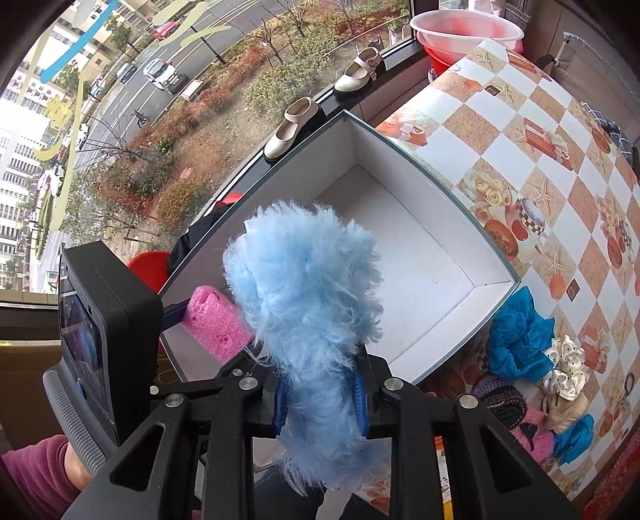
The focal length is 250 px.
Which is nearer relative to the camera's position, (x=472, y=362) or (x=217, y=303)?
(x=217, y=303)

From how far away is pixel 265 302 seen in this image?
3.43 inches

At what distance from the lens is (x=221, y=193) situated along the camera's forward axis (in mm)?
779

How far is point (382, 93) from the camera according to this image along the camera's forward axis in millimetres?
755

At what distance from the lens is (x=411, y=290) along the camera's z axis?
0.248 m

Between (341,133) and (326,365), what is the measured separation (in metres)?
0.204

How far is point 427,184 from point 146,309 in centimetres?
19.8

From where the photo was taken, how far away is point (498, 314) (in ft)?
0.691

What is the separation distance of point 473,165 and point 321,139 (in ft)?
0.624

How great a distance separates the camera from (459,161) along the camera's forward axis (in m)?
0.245

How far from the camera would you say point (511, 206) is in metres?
0.224

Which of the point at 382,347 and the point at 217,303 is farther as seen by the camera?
the point at 382,347

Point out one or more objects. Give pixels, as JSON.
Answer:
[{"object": "white scrunchie", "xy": [565, 360]}, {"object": "checkered tablecloth", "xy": [520, 119]}]

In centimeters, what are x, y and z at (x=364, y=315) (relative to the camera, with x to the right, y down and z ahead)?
(1.7, 1.7, 9.7)

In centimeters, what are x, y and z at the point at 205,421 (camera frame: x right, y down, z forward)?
(-3.7, 4.6, 6.1)

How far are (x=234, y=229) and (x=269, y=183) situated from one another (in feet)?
0.182

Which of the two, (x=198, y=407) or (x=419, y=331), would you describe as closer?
(x=198, y=407)

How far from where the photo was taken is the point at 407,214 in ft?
0.837
